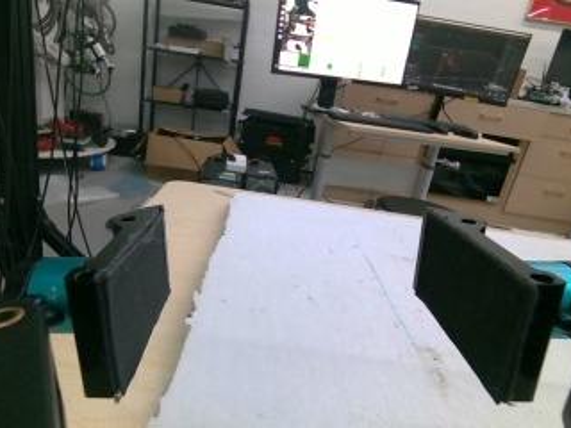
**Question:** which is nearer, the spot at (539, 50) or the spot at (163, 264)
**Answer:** the spot at (163, 264)

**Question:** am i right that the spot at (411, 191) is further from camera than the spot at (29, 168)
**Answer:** yes

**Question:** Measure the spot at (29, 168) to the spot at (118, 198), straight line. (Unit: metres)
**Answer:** 1.17 metres

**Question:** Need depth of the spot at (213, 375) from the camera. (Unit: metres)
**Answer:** 0.18 metres

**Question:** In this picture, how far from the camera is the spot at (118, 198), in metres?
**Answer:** 2.14 metres

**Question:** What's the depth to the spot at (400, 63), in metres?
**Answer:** 1.72 metres

